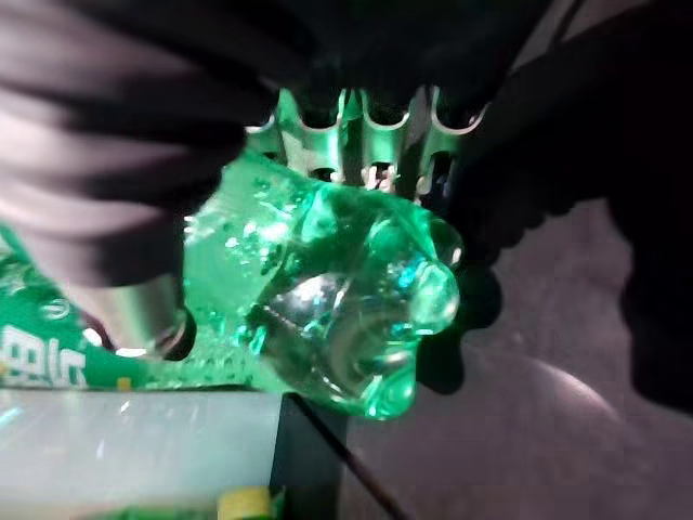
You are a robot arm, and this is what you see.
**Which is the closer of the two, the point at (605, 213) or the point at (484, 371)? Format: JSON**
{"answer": "point at (605, 213)"}

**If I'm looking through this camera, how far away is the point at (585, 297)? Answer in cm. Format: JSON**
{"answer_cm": 10.6}

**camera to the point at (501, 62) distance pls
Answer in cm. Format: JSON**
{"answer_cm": 7.3}

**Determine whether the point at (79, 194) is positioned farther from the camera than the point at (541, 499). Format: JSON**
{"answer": false}

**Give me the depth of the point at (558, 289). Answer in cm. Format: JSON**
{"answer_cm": 11.3}

